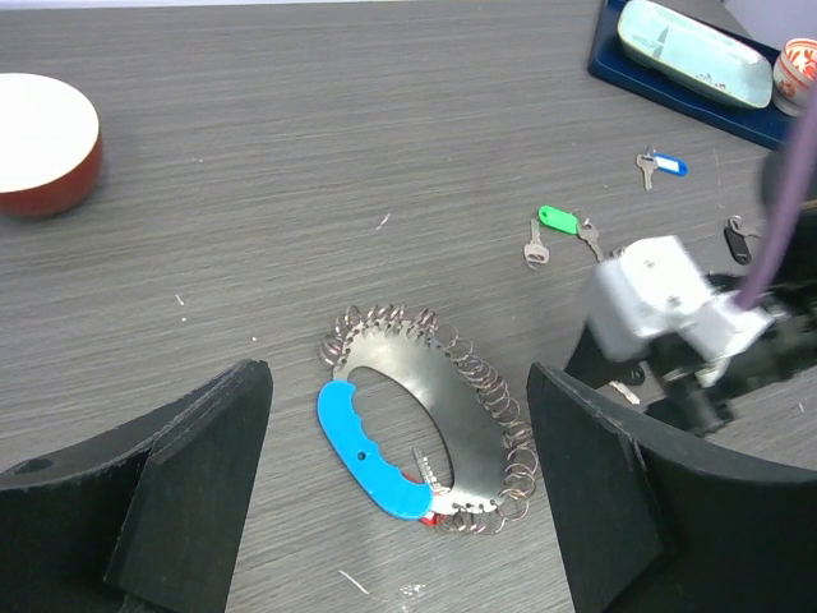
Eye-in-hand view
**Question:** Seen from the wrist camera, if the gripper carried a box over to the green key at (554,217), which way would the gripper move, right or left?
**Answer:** right

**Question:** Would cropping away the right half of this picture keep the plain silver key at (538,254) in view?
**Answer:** no

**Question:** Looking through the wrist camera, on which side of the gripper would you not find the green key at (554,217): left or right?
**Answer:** left

